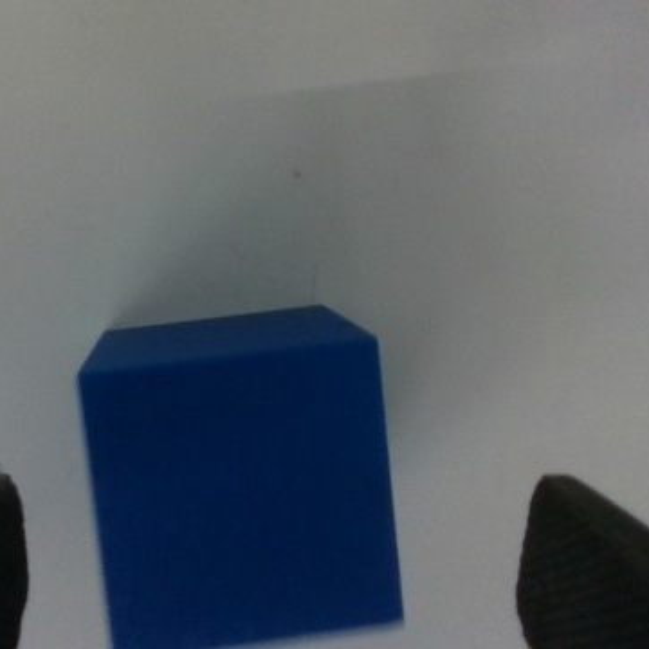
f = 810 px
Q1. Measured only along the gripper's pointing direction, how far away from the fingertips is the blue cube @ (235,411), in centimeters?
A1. 1.0 cm

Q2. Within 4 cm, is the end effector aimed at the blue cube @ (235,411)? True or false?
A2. true

